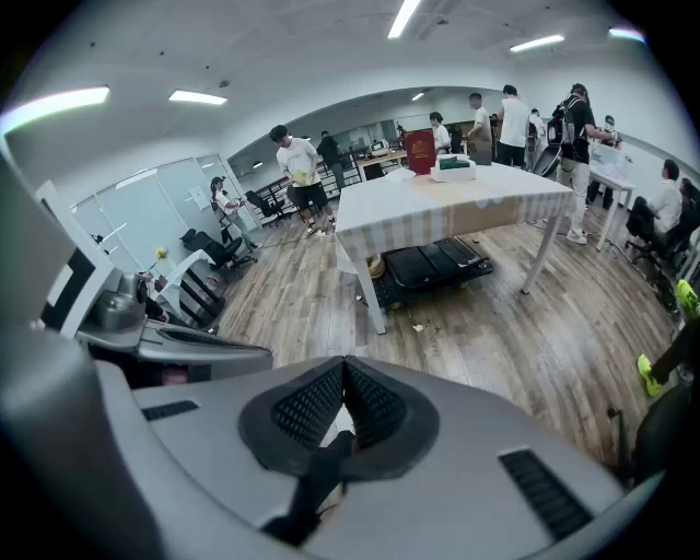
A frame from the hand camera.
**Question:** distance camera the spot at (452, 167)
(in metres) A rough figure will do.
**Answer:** 0.6 meters.

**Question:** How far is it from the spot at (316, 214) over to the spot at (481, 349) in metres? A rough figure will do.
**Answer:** 3.5 meters.

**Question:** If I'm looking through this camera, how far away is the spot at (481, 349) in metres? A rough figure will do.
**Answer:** 0.7 meters.

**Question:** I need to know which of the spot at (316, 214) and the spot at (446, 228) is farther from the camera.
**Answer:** The spot at (316, 214).

